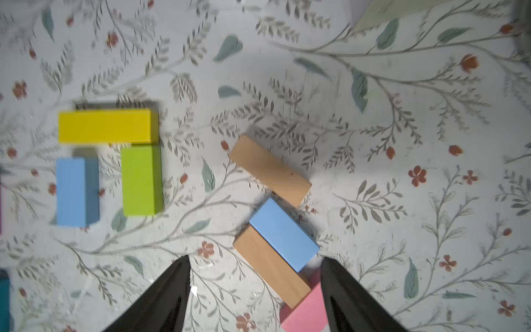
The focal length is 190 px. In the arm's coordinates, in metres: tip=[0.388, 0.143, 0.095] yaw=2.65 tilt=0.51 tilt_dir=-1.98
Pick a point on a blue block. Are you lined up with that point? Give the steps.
Blue block: pixel (273, 224)
Going straight down, the gripper lands at: (262, 227)
Gap right in the picture ≈ 0.010 m
Gap up in the picture ≈ 0.002 m
Picture right, in the arm's axes = (cos(yaw), sin(yaw)) = (cos(2.65), sin(2.65)) = (-0.882, 0.472)
Picture up, in the arm's axes = (-sin(yaw), cos(yaw)) = (-0.472, -0.882)
Move = gap right × picture right + gap up × picture up = 0.010 × (-0.882, 0.472) + 0.002 × (-0.472, -0.882) = (-0.010, 0.003) m
New position = tip + move = (0.388, 0.143) + (-0.010, 0.003) = (0.378, 0.146) m
Distance to move = √((-0.010)² + 0.003²) = 0.010 m
Lined up (within 0.02 m)? 0.010 < 0.02, so yes
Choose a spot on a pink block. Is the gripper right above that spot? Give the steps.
Pink block: pixel (307, 318)
Going straight down, the gripper lands at: (262, 227)
Gap right in the picture ≈ 0.041 m
Gap up in the picture ≈ -0.077 m
Picture right, in the arm's axes = (cos(yaw), sin(yaw)) = (cos(2.65), sin(2.65)) = (-0.882, 0.472)
Picture up, in the arm's axes = (-sin(yaw), cos(yaw)) = (-0.472, -0.882)
Move = gap right × picture right + gap up × picture up = 0.041 × (-0.882, 0.472) + (-0.077) × (-0.472, -0.882) = (0.000, 0.087) m
New position = tip + move = (0.388, 0.143) + (0.000, 0.087) = (0.388, 0.230) m
Distance to move = √(0.000² + 0.087²) = 0.087 m
Lined up (within 0.02 m)? 0.087 ≥ 0.02, so no
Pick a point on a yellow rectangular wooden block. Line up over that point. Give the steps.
Yellow rectangular wooden block: pixel (98, 126)
Going straight down, the gripper lands at: (262, 227)
Gap right in the picture ≈ -0.152 m
Gap up in the picture ≈ 0.084 m
Picture right, in the arm's axes = (cos(yaw), sin(yaw)) = (cos(2.65), sin(2.65)) = (-0.882, 0.472)
Picture up, in the arm's axes = (-sin(yaw), cos(yaw)) = (-0.472, -0.882)
Move = gap right × picture right + gap up × picture up = -0.152 × (-0.882, 0.472) + 0.084 × (-0.472, -0.882) = (0.094, -0.146) m
New position = tip + move = (0.388, 0.143) + (0.094, -0.146) = (0.482, -0.003) m
Distance to move = √(0.094² + (-0.146)²) = 0.174 m
Lined up before the move (within 0.02 m)? 0.174 ≥ 0.02, so no
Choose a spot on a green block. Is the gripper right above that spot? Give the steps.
Green block: pixel (141, 157)
Going straight down, the gripper lands at: (262, 227)
Gap right in the picture ≈ -0.110 m
Gap up in the picture ≈ 0.058 m
Picture right, in the arm's axes = (cos(yaw), sin(yaw)) = (cos(2.65), sin(2.65)) = (-0.882, 0.472)
Picture up, in the arm's axes = (-sin(yaw), cos(yaw)) = (-0.472, -0.882)
Move = gap right × picture right + gap up × picture up = -0.110 × (-0.882, 0.472) + 0.058 × (-0.472, -0.882) = (0.070, -0.103) m
New position = tip + move = (0.388, 0.143) + (0.070, -0.103) = (0.458, 0.040) m
Distance to move = √(0.070² + (-0.103)²) = 0.125 m
Lined up (within 0.02 m)? 0.125 ≥ 0.02, so no
